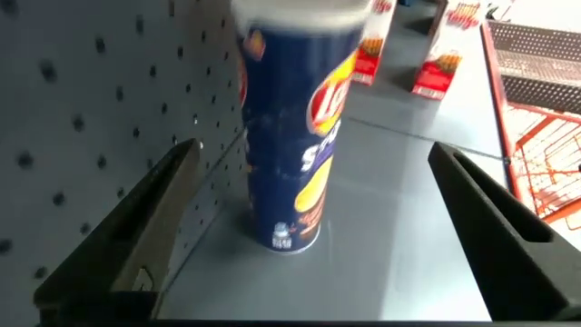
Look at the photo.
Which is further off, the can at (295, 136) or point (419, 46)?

Point (419, 46)

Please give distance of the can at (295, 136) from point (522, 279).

12.0cm

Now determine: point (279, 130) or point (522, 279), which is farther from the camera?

Point (279, 130)

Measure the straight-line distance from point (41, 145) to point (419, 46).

60.9cm

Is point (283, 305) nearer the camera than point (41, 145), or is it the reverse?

Point (41, 145)

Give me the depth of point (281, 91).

15.0cm

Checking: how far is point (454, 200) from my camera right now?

10.4cm

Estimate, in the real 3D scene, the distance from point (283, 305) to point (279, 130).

14.5cm

